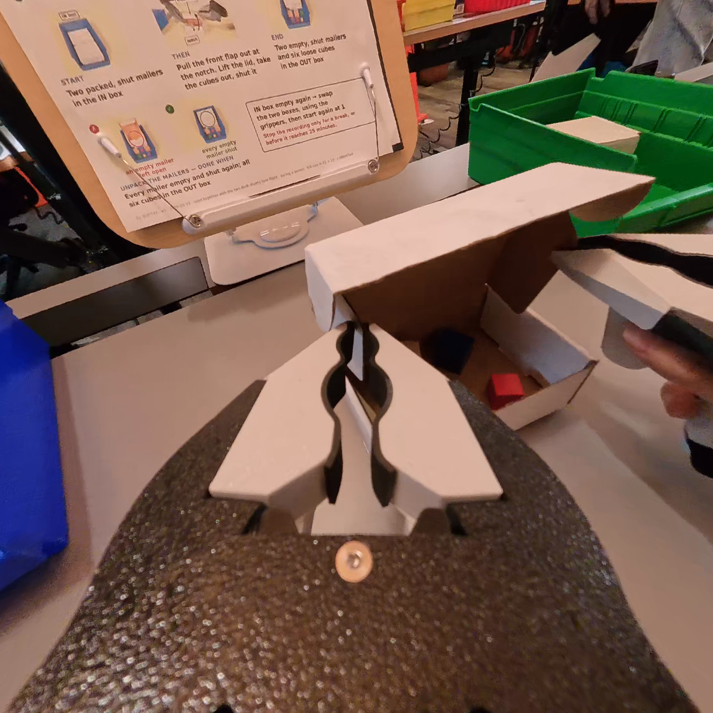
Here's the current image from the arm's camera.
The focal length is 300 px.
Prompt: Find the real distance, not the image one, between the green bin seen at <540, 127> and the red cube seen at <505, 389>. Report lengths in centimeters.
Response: 32.1 centimeters.

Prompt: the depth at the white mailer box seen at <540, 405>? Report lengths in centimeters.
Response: 20.7 centimeters.

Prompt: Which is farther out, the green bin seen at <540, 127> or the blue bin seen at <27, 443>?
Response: The green bin.

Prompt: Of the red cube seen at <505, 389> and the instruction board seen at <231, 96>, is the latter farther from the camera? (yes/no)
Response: Yes.

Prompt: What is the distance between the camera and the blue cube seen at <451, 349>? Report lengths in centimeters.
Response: 25.0 centimeters.

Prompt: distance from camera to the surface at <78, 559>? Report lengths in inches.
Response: 8.3 inches.

